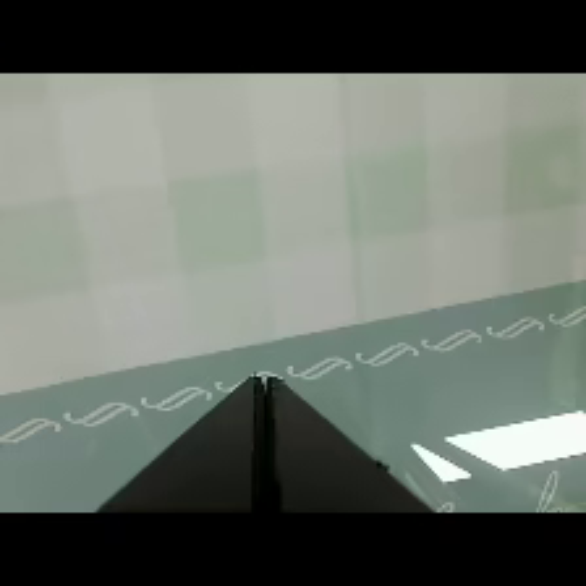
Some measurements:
**Which is nearer to us in this shot, the surface at [43, 281] or the surface at [474, 289]?**
the surface at [43, 281]

**What is the depth value of the surface at [349, 168]? Answer in millimeters.**
283mm

**How far is the surface at [461, 317] away from the surface at [451, 239]? Answer in millimeters.**
42mm

**closer to camera: the surface at [53, 247] or the surface at [461, 317]?**
the surface at [53, 247]

**Quick one: depth of the surface at [438, 315]? Answer in millimeters.**
314mm

